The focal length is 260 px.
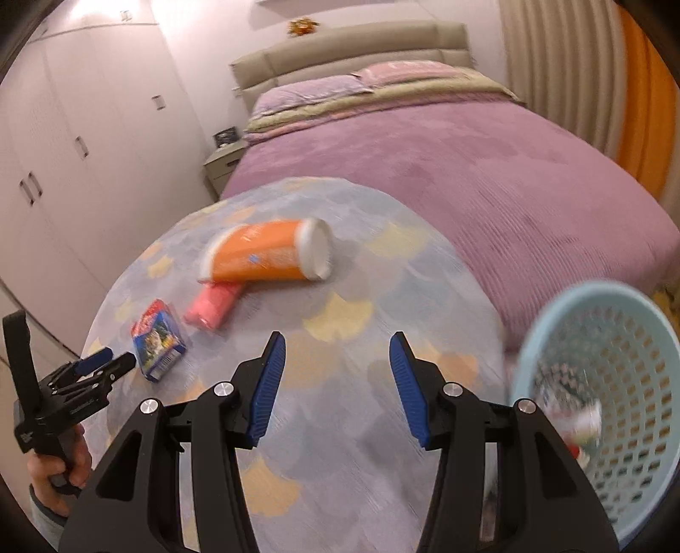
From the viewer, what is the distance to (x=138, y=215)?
111.8 cm

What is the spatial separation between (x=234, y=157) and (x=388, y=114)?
1238mm

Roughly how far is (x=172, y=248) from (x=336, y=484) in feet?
1.265

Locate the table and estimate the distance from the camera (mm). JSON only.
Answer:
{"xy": [361, 425], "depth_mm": 147}

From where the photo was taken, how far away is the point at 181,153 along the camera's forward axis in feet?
5.099

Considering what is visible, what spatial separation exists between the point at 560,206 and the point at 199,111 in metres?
2.536

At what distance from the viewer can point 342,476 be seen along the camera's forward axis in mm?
127

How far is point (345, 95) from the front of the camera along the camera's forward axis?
121.9 centimetres

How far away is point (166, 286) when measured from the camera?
0.293 m

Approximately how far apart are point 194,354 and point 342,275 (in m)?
0.159

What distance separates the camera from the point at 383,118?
3.676 feet

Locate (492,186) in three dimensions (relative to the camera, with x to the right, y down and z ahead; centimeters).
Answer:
(39.6, -23.5, 57.0)

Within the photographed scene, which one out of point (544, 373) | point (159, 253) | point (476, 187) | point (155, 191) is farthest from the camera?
point (155, 191)

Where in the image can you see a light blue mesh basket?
(616,383)

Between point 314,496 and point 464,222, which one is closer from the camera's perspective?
point 314,496

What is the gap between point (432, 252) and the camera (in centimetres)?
22.1

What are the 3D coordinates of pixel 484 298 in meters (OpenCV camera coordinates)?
(0.111, 0.017, 0.181)

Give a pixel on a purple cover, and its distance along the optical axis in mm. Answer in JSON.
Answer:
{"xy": [467, 169], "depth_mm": 644}

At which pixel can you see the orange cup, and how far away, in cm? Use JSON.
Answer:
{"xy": [267, 255], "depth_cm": 20.3}

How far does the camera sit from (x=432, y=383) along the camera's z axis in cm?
8.1

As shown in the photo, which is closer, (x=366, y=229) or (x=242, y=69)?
(x=366, y=229)
